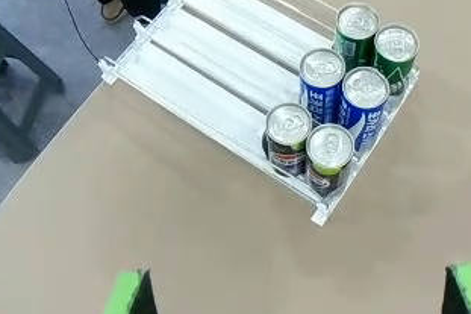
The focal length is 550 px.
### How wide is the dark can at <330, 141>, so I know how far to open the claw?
1.6 inches

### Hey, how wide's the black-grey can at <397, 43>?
1.7 inches

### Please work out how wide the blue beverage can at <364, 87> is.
1.8 inches

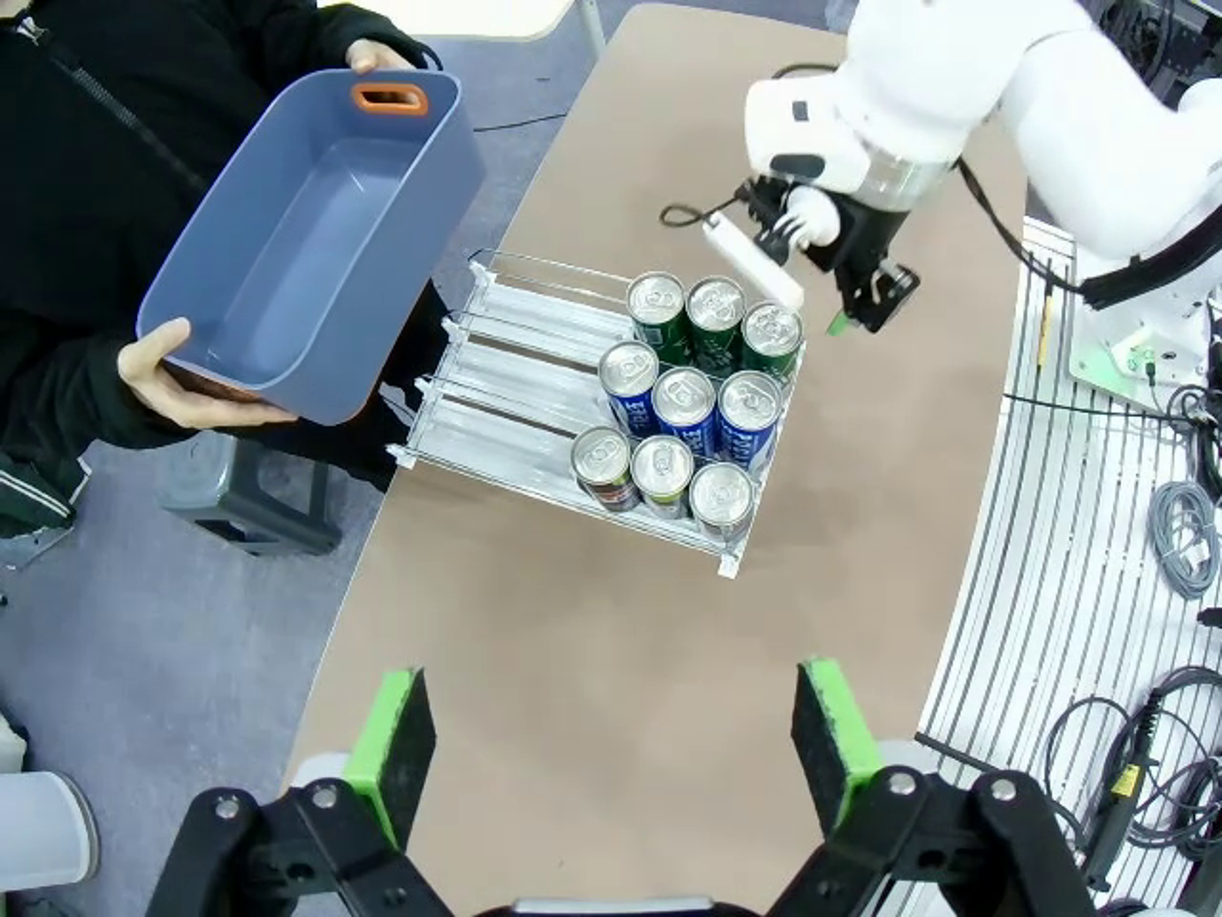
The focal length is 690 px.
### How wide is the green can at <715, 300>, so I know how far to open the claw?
1.6 inches

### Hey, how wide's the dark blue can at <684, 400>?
1.8 inches

